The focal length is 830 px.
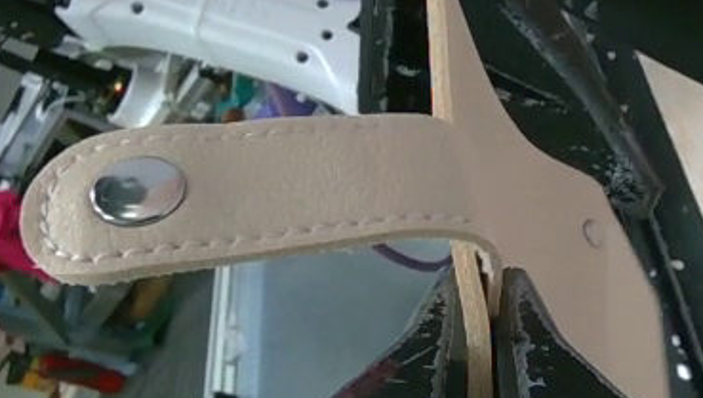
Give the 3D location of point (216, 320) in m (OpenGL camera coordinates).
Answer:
(-0.151, -0.141, -1.012)

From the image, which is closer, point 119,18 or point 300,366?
point 119,18

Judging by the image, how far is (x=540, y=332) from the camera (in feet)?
0.351

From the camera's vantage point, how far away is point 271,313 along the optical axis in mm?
885

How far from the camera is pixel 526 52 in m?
0.203

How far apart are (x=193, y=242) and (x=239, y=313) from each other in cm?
87.2

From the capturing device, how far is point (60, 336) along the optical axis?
3.932m

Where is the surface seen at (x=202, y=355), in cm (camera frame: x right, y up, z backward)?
(-54.3, -59.0, -331.9)

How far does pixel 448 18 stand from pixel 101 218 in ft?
0.219

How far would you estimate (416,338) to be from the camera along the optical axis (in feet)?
0.355

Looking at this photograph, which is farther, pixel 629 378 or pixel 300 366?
pixel 300 366

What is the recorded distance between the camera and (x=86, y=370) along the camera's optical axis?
13.408 feet

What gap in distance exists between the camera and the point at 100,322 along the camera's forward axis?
396.7 cm

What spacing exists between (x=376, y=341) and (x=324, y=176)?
0.592 meters

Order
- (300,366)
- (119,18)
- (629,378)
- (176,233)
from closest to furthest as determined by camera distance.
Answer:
(176,233) → (629,378) → (119,18) → (300,366)

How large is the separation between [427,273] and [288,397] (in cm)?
21.1

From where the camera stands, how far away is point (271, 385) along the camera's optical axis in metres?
0.824

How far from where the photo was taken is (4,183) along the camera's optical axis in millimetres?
3044

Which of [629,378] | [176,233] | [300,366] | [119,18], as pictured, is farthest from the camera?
[300,366]

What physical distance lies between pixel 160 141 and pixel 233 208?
1.2cm

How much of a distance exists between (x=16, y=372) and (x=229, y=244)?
4.692m

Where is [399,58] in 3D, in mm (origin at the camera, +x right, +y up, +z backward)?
(13, 37, -216)
